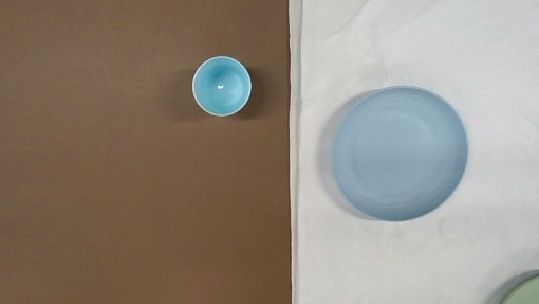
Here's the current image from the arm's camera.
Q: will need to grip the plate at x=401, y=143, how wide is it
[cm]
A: 20 cm
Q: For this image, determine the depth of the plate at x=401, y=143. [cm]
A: 61 cm
